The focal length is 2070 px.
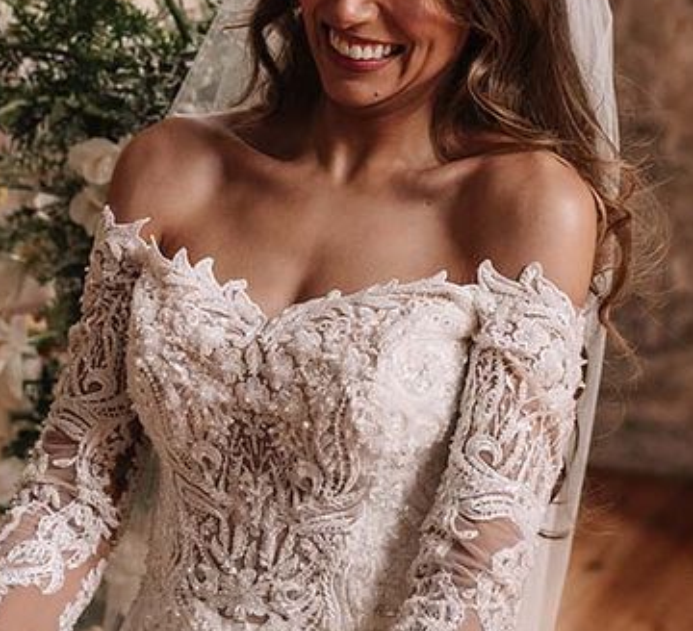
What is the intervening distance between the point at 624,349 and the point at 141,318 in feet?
1.62

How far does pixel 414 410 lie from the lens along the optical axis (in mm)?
1850

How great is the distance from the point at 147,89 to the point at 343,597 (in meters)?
0.65

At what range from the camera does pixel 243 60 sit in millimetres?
2201

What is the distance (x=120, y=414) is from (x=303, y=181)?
28 centimetres

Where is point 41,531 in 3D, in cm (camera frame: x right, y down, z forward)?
(-28, 20, 188)

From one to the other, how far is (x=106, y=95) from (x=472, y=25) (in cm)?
46

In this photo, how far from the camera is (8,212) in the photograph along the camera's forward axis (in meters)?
2.34

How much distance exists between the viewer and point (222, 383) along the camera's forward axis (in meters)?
1.89

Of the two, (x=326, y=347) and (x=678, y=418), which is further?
(x=678, y=418)

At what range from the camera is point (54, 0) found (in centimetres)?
218

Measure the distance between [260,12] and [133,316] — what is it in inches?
14.9

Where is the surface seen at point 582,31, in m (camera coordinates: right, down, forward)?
(0.24, -0.29, 2.10)

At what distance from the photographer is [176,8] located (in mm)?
2233

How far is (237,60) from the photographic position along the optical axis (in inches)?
86.6

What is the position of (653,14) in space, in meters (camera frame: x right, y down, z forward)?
(0.78, -0.76, 5.23)

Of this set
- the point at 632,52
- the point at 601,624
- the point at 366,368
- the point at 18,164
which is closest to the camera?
the point at 366,368

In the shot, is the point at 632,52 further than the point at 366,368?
Yes

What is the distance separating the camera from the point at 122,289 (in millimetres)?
1971

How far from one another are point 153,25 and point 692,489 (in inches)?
132

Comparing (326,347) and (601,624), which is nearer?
(326,347)

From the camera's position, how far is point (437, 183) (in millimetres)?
1950

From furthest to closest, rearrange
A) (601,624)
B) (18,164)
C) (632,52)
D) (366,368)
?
1. (632,52)
2. (601,624)
3. (18,164)
4. (366,368)
